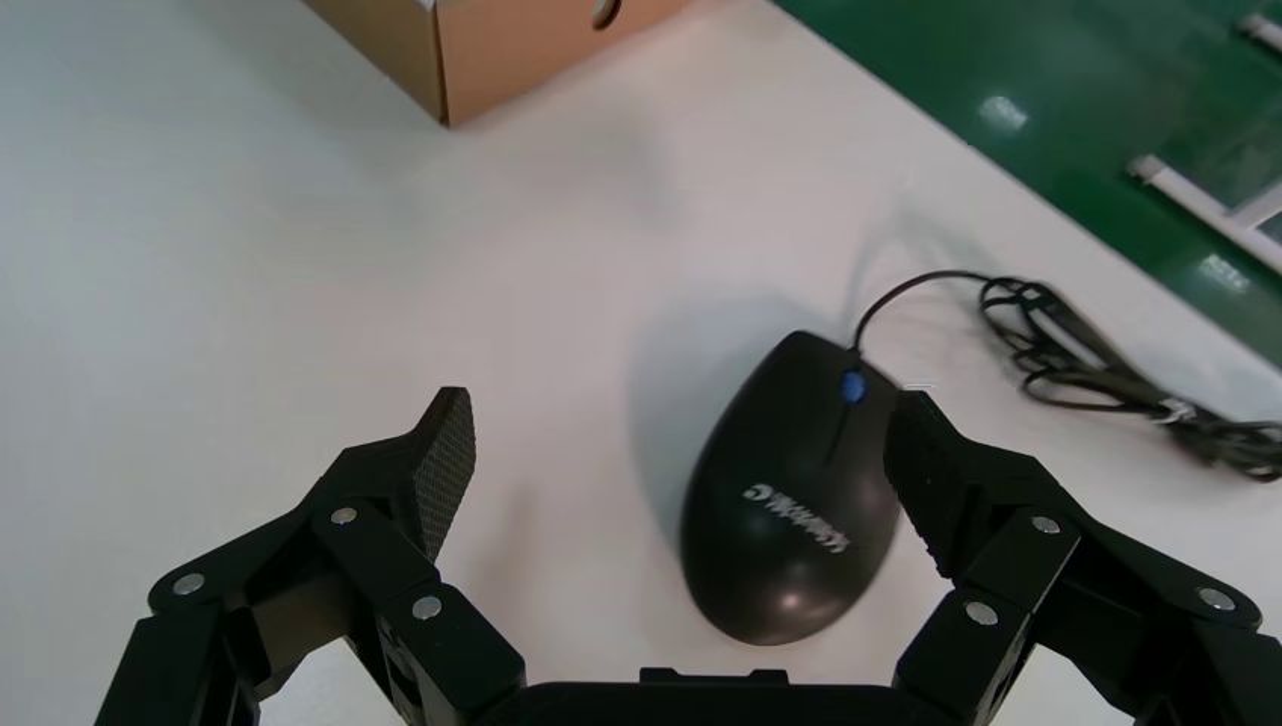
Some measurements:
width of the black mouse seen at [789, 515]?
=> approximately 2.4 inches
